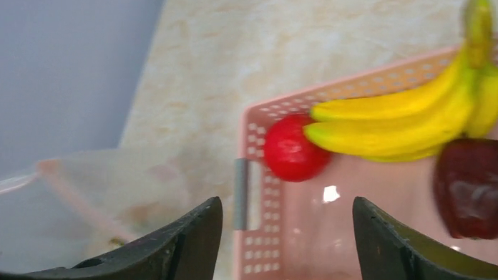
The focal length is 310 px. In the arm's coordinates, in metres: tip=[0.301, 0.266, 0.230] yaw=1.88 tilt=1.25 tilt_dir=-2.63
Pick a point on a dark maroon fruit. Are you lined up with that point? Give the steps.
Dark maroon fruit: at (479, 178)
Spot straight below the gripper: (396, 237)
Gap right in the image ≈ 0.084 m
Gap up in the image ≈ 0.036 m
Image right, in the arm's axes = (cos(yaw), sin(yaw)) = (cos(1.88), sin(1.88)) = (-0.304, 0.953)
Image up, in the arm's axes = (-sin(yaw), cos(yaw)) = (-0.953, -0.304)
Move = gap right × image right + gap up × image up = 0.084 × (-0.304, 0.953) + 0.036 × (-0.953, -0.304) = (-0.060, 0.069) m
Goal = tip + move = (0.301, 0.266) + (-0.060, 0.069) = (0.241, 0.335) m
Distance to move = √((-0.060)² + 0.069²) = 0.091 m
Lined up (within 0.02 m)? 0.091 ≥ 0.02, so no
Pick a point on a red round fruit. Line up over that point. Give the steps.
Red round fruit: at (296, 159)
Spot straight below the gripper: (396, 237)
Gap right in the image ≈ -0.080 m
Gap up in the image ≈ 0.080 m
Image right, in the arm's axes = (cos(yaw), sin(yaw)) = (cos(1.88), sin(1.88)) = (-0.304, 0.953)
Image up, in the arm's axes = (-sin(yaw), cos(yaw)) = (-0.953, -0.304)
Move = gap right × image right + gap up × image up = -0.080 × (-0.304, 0.953) + 0.080 × (-0.953, -0.304) = (-0.052, -0.101) m
Goal = tip + move = (0.301, 0.266) + (-0.052, -0.101) = (0.249, 0.165) m
Distance to move = √((-0.052)² + (-0.101)²) = 0.114 m
Lined up before the move (within 0.02 m)? 0.114 ≥ 0.02, so no
